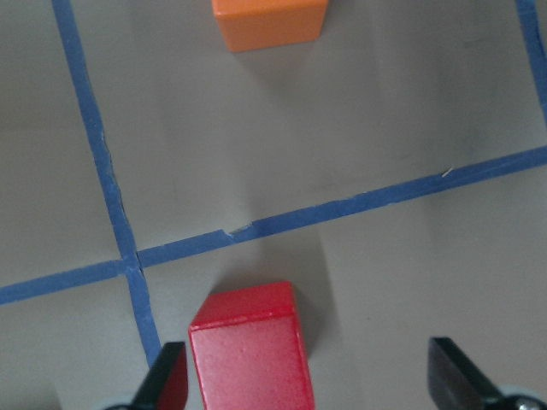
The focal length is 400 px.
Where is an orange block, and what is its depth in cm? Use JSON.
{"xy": [268, 21], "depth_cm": 17.9}
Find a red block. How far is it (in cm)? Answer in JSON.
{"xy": [247, 347], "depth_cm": 17.2}
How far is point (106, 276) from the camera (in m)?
0.22
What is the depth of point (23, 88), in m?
0.21
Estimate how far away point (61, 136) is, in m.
0.22
